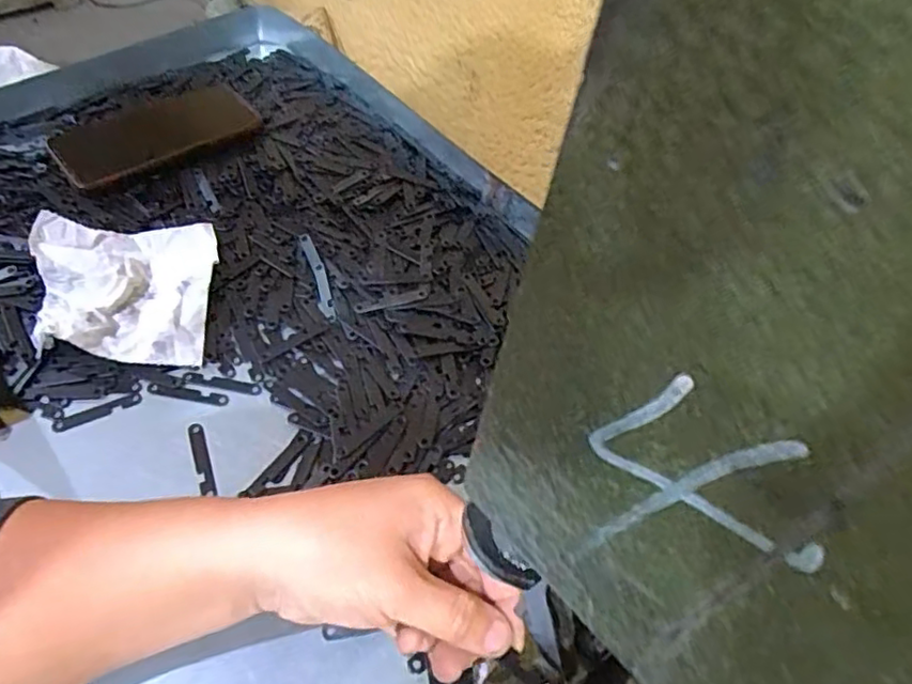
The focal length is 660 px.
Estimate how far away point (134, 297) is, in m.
0.436
